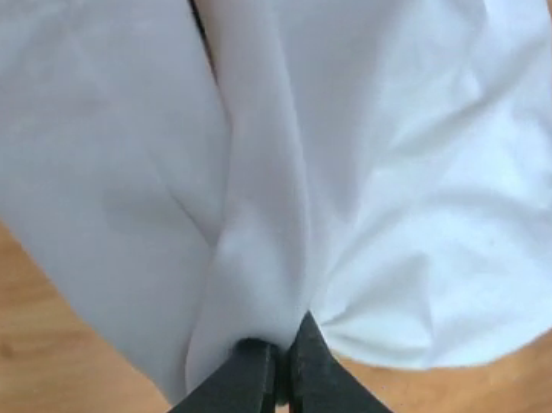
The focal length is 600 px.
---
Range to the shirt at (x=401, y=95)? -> 0.382 m
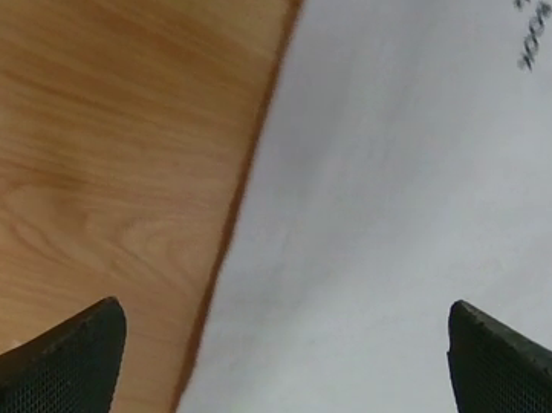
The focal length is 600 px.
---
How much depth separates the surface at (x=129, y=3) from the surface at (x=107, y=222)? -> 0.025 m
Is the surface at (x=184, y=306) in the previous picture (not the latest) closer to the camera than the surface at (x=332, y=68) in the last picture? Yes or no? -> Yes
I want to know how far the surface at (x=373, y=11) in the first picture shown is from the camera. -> 0.370 m
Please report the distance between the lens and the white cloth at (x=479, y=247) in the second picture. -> 0.226 m
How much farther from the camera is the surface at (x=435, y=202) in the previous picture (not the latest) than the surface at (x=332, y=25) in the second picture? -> 0.244 m
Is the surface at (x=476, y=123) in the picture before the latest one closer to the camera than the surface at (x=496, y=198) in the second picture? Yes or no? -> No
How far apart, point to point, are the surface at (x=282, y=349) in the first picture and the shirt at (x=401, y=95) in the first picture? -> 0.297 m
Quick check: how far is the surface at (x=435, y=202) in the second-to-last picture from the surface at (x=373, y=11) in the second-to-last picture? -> 0.135 m
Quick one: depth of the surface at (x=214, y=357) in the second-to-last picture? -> 0.120 m
